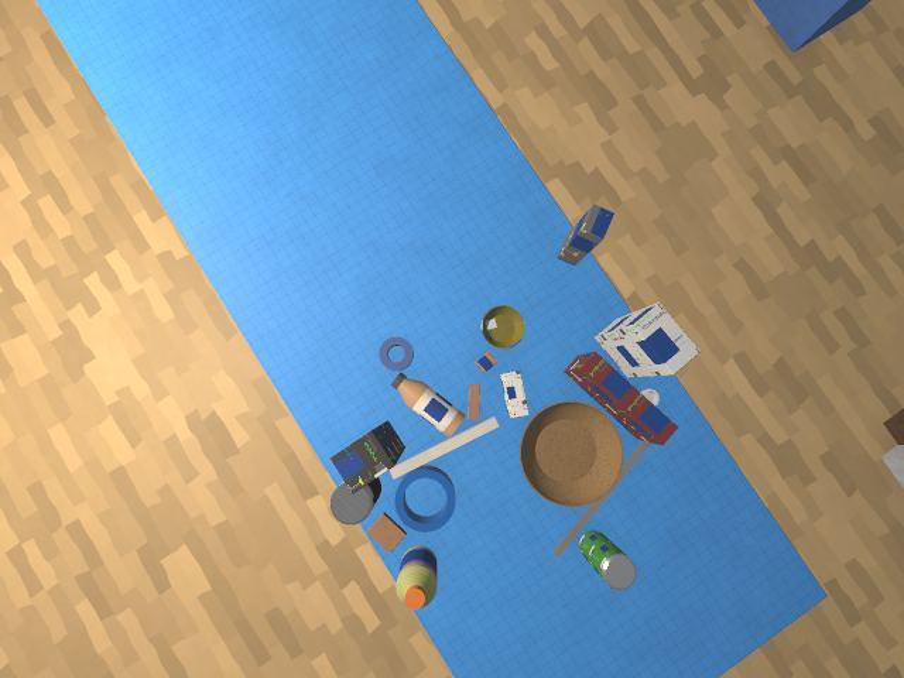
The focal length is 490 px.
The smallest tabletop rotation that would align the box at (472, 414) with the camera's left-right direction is 87 degrees.
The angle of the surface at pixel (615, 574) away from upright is 89 degrees.
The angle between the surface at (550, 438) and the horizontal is 0 degrees.
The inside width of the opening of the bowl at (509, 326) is 3 inches.
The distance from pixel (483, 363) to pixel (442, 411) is 4 inches.
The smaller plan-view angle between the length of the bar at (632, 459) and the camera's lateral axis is 49 degrees.
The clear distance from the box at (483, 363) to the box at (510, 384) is 1 inch.
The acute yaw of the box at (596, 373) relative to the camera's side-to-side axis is 43 degrees.
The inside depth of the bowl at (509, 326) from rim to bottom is 1 inch.
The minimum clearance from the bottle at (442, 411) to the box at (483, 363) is 3 inches.
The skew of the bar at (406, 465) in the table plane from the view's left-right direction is 26 degrees.
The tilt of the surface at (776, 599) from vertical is 90 degrees.
